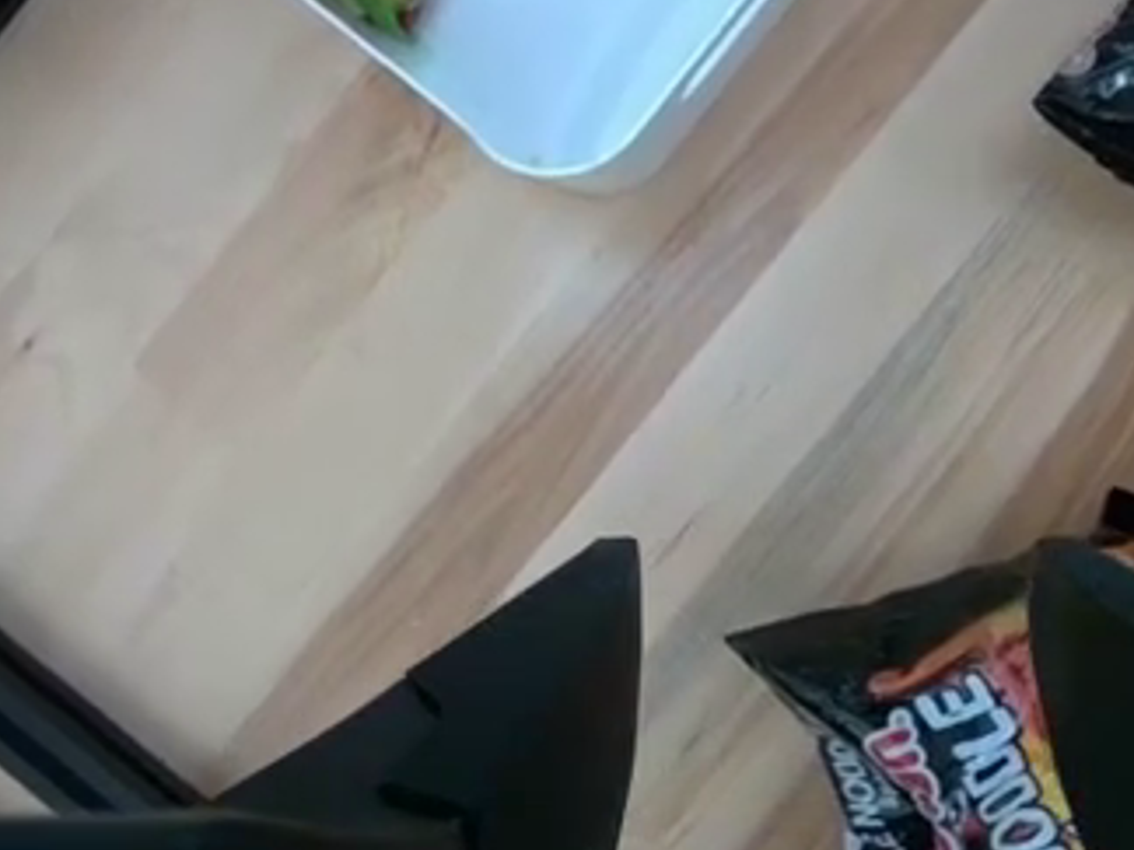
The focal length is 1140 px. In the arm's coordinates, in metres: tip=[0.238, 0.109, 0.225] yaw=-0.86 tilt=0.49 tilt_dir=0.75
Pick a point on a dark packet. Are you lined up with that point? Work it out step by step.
Dark packet: pixel (981, 771)
Spot straight below the gripper: (786, 572)
Error right in the image ≈ 0.046 m
Error up in the image ≈ -0.048 m
Image right, in the arm's axes = (cos(yaw), sin(yaw)) = (cos(-0.86), sin(-0.86)) = (0.652, -0.758)
Image up, in the arm's axes = (-sin(yaw), cos(yaw)) = (0.758, 0.652)
Move = error right × image right + error up × image up = 0.046 × (0.652, -0.758) + (-0.048) × (0.758, 0.652) = (-0.006, -0.066) m
New position = tip + move = (0.238, 0.109) + (-0.006, -0.066) = (0.232, 0.043) m
Length of the move = √((-0.006)² + (-0.066)²) = 0.066 m
Lined up (within 0.02 m)? 0.066 ≥ 0.02, so no
